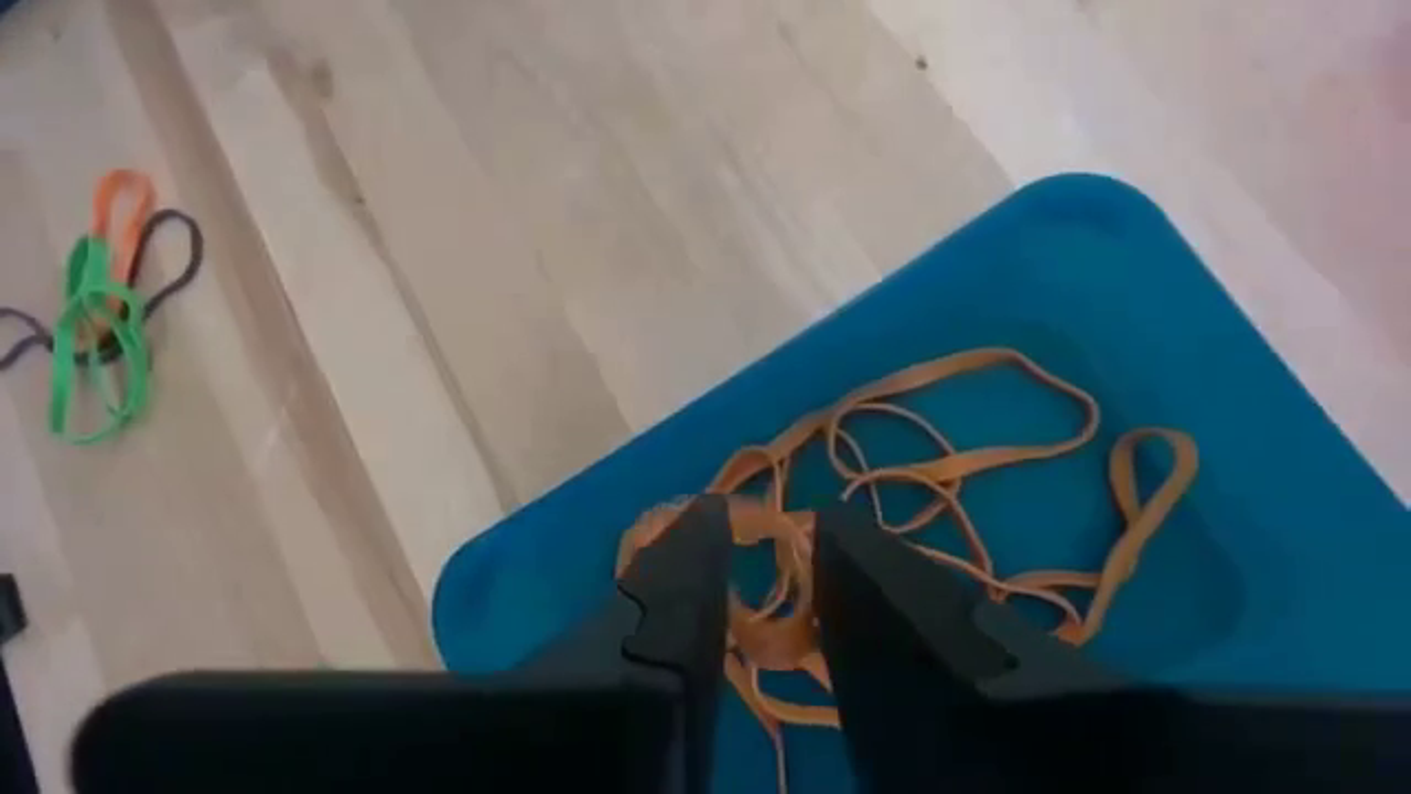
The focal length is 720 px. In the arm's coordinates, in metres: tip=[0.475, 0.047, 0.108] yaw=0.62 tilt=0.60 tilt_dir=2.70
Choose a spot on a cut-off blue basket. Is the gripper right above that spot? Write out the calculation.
Cut-off blue basket: at (1266, 594)
Going straight down, the gripper lands at: (861, 516)
Offset right in the picture ~ 0.100 m
Offset up in the picture ~ -0.020 m
Picture right, in the arm's axes = (cos(yaw), sin(yaw)) = (cos(0.62), sin(0.62)) = (0.814, 0.581)
Picture up, in the arm's axes = (-sin(yaw), cos(yaw)) = (-0.581, 0.814)
Move = offset right * picture right + offset up * picture up = 0.100 * (0.814, 0.581) + (-0.020) * (-0.581, 0.814) = (0.093, 0.042) m
Goal = tip + move = (0.475, 0.047) + (0.093, 0.042) = (0.568, 0.089) m
Distance to move = sqrt(0.093**2 + 0.042**2) = 0.102 m
Lined up (within 0.02 m)? 0.102 >= 0.02, so no
